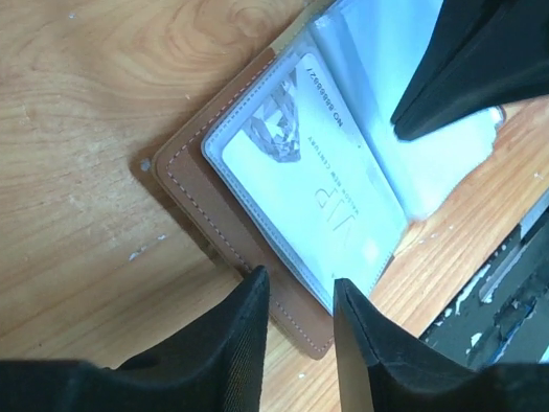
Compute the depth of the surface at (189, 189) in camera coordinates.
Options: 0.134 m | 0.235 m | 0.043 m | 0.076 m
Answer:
0.134 m
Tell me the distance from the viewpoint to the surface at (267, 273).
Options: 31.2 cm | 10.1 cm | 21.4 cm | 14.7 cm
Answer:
14.7 cm
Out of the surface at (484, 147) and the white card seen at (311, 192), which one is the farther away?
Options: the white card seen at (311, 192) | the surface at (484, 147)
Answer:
the surface at (484, 147)
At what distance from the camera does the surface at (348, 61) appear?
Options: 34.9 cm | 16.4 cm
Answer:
16.4 cm
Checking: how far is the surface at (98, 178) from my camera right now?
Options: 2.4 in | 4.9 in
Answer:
4.9 in
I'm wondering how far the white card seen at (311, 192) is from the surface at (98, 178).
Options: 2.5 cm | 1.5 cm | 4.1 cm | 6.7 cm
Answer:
6.7 cm
